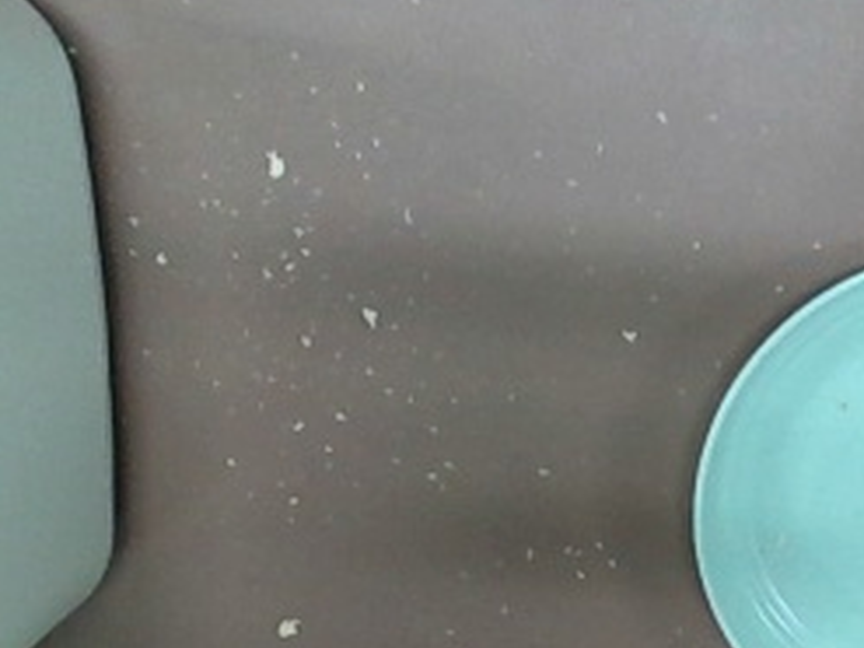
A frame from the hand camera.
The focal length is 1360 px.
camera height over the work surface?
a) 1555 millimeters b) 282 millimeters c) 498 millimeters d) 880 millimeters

c

